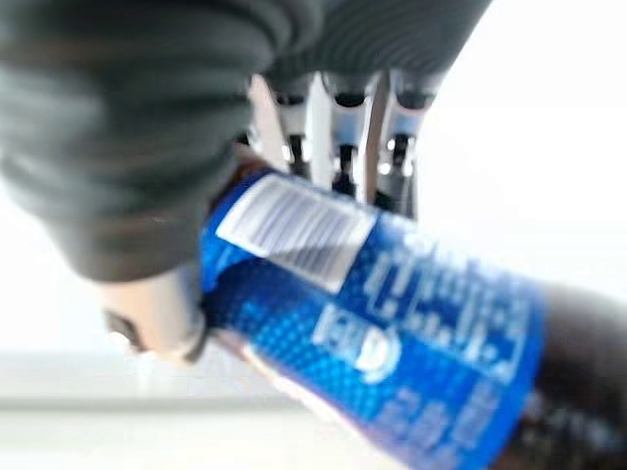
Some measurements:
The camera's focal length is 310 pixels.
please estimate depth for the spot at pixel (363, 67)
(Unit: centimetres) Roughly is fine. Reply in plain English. Seen from the camera, the spot at pixel (363, 67) lies at a depth of 9 cm.
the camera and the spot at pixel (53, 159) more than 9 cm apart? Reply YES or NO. NO
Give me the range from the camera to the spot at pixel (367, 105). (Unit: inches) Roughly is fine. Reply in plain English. The z-distance from the camera to the spot at pixel (367, 105) is 5 in.
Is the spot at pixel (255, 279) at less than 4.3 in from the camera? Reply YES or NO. YES
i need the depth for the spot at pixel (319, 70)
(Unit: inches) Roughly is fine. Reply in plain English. From the lens, the spot at pixel (319, 70) is about 3 in away.
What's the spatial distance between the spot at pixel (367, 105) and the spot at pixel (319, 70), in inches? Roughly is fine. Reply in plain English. As the crow flies, the spot at pixel (367, 105) to the spot at pixel (319, 70) is 2 in.
